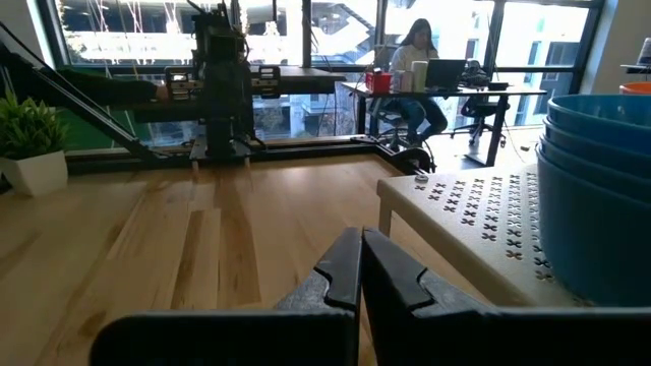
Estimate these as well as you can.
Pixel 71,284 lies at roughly 14 inches from the camera.
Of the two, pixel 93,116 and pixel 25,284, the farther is pixel 93,116.
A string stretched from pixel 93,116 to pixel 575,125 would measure 29 inches.
